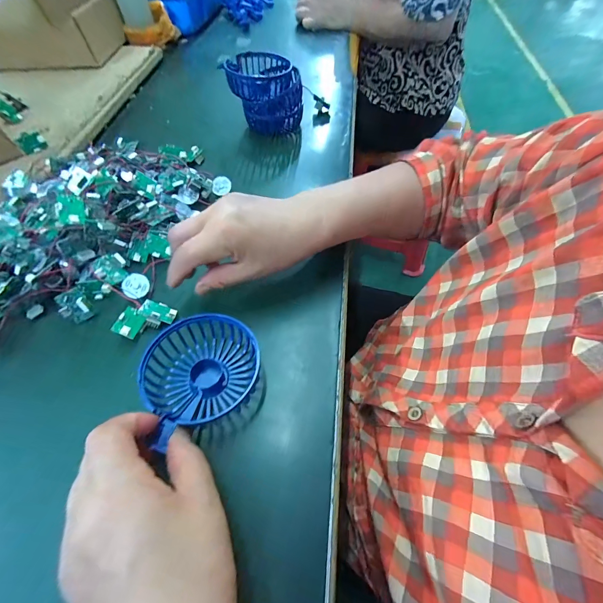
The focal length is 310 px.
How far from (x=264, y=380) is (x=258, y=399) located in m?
0.02

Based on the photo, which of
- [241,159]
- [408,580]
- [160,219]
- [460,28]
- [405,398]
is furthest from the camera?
[460,28]

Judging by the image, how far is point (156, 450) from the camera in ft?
0.68

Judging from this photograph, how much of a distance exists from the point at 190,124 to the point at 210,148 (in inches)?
3.57

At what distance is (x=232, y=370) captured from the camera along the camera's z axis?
0.26 metres

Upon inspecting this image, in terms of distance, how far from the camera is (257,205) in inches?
9.98

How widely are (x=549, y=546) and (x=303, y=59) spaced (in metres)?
0.83

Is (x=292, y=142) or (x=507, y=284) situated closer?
(x=507, y=284)

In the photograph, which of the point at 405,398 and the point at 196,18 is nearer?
the point at 405,398

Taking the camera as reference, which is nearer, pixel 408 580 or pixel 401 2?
pixel 408 580

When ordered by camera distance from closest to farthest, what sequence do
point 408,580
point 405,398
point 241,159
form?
point 408,580, point 405,398, point 241,159

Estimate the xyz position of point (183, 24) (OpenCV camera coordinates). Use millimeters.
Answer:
(-244, -574, 633)

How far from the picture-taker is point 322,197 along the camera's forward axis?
11.08 inches

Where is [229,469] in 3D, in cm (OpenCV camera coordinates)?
(-5.4, 12.4, 22.7)

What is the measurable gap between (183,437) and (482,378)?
218 mm

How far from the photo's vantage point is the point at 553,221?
0.716ft

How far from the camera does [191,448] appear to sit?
19.7cm

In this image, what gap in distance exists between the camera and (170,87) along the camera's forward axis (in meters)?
0.56

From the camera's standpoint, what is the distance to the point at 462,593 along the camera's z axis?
0.553 feet

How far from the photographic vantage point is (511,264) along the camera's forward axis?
0.803ft

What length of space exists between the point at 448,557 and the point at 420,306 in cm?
21.5

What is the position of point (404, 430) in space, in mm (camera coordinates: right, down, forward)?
(94, 117, 277)

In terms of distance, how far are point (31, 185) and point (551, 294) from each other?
19.62 inches
